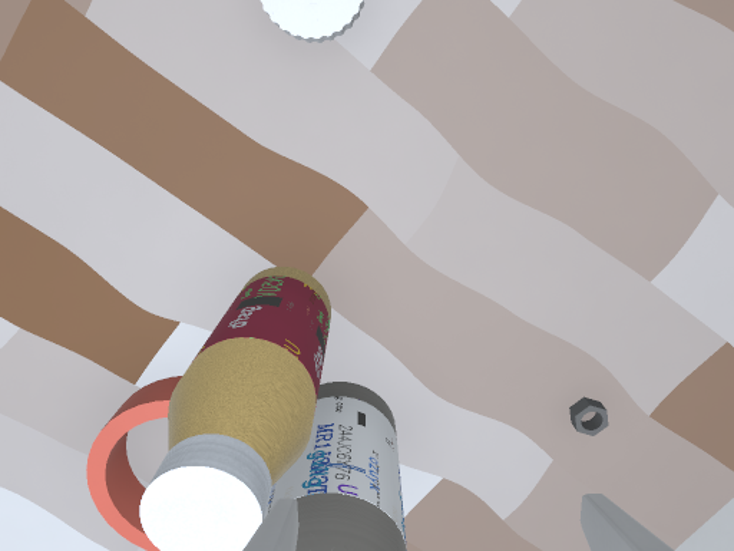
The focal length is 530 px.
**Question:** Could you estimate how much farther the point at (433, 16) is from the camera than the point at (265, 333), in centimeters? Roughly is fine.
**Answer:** 4

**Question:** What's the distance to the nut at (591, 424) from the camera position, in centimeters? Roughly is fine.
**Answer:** 28

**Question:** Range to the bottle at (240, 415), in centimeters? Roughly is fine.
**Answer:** 15

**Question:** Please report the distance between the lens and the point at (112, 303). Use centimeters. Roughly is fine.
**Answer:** 26

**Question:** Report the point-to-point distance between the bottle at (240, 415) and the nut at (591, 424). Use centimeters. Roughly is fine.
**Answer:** 20

